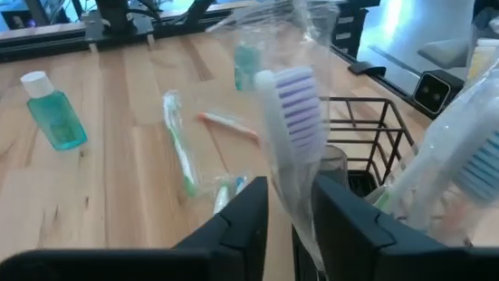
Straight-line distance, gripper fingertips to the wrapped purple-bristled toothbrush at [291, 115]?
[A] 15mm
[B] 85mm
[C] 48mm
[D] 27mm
D
